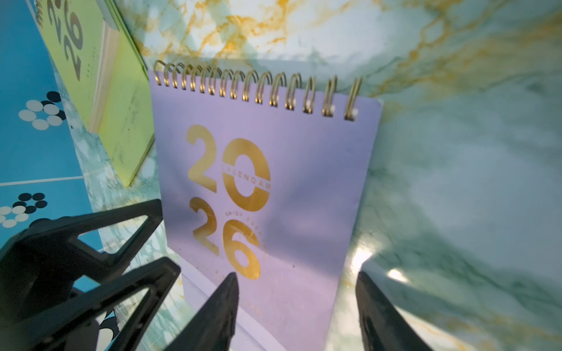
the spot at pixel x=395, y=161 depth value: 7.6 cm.
far object the spot at pixel x=299, y=298 vs the spot at pixel x=397, y=207: The spot at pixel x=299, y=298.
sensor-to-spot at pixel x=115, y=25 distance: 15.6 cm.
depth excess of the spot at pixel x=83, y=151 over the spot at pixel x=494, y=165: 26.8 cm.
the spot at pixel x=519, y=286 distance from viewpoint: 6.5 cm.
the spot at pixel x=397, y=207 distance from the spot at pixel x=519, y=286: 4.2 cm.
dist the spot at pixel x=83, y=151 to the spot at pixel x=395, y=161: 46.6 cm.
